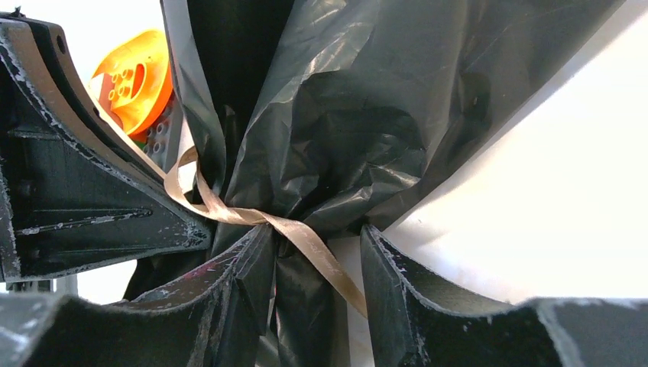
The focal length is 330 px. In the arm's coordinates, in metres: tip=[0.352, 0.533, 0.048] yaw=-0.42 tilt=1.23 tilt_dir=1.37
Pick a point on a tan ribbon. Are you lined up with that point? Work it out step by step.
Tan ribbon: pixel (215, 210)
Where the gripper would land if it went straight down: (315, 231)
Offset right in the image ≈ -0.037 m
Offset up in the image ≈ 0.009 m
Image right, in the arm's axes = (cos(yaw), sin(yaw)) = (cos(-0.42), sin(-0.42)) = (0.913, -0.408)
Image up, in the arm's axes = (-sin(yaw), cos(yaw)) = (0.408, 0.913)
Move = offset right × image right + offset up × image up = -0.037 × (0.913, -0.408) + 0.009 × (0.408, 0.913) = (-0.030, 0.023) m
New position = tip + move = (0.352, 0.533) + (-0.030, 0.023) = (0.322, 0.556) m
Distance to move = √((-0.030)² + 0.023²) = 0.038 m
Lined up (within 0.02 m)? 0.038 ≥ 0.02, so no
